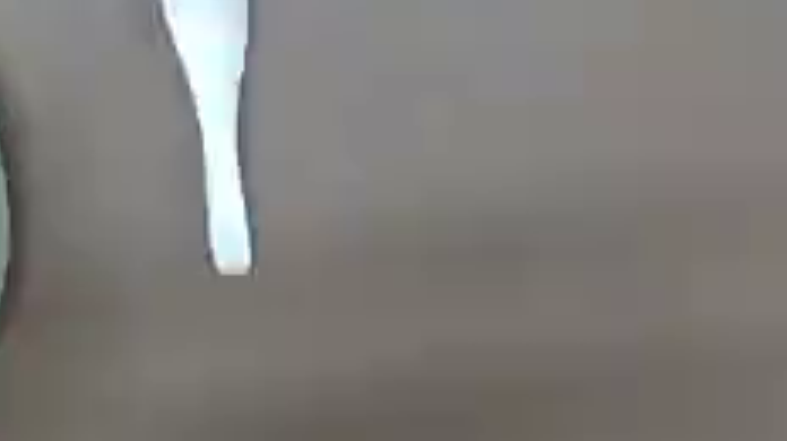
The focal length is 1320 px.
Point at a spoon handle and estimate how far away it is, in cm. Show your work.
Pixel: (218, 103)
Edges: (217, 83), (231, 272)
Apparent size = √((231 − 217)² + (272 − 83)²) = 190 px
Actual size ≈ 8.4 cm
Distance = focal length × actual size / apparent size = 1320 × 8.4 / 190 = 58.4 cm
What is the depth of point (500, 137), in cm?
57.8
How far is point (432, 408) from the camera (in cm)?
59.9
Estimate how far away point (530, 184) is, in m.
0.58
